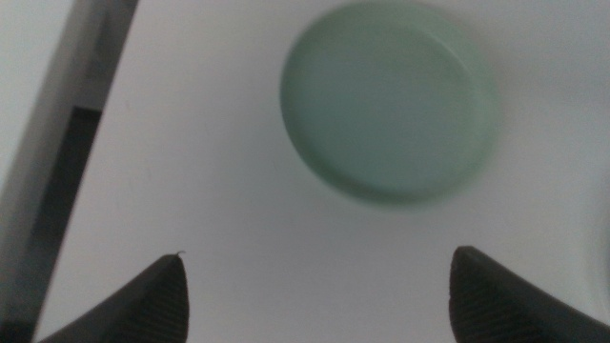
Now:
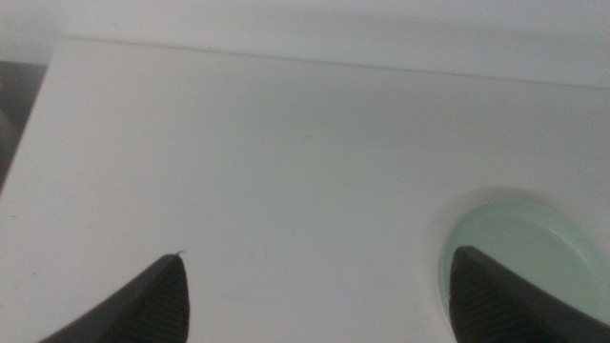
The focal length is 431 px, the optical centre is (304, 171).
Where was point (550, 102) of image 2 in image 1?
out of view
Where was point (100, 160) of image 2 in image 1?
[218, 41]
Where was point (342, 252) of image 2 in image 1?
[479, 191]
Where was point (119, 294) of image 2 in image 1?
on the gripper
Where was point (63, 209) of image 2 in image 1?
[177, 91]
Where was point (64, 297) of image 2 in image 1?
[175, 187]
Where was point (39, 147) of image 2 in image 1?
[154, 16]
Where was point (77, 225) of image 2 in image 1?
[191, 111]
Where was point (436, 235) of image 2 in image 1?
[596, 189]
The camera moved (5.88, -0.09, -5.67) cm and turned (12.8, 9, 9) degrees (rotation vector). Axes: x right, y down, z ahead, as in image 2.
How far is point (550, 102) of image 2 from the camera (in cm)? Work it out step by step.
In image 1: out of view, so can't triangulate
Depth ≈ 59.7 cm
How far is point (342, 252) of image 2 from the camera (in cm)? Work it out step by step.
In image 1: (479, 191)
Lens distortion: small
With the camera's turn undone = (479, 191) rotated by (-12.8, -9, -9) degrees = (416, 264)
Parallax in x = 416 - 342 = 74 px
Pixels from centre = 416 - 304 = 112 px
Depth = (focal length × move right - pixels from centre × move ahead) / parallax = (431 × 5.88 - 112 × (-5.67)) / 74 = (2534.28 - (-635.04)) / 74 = 3169.32 / 74 = 42.8 cm
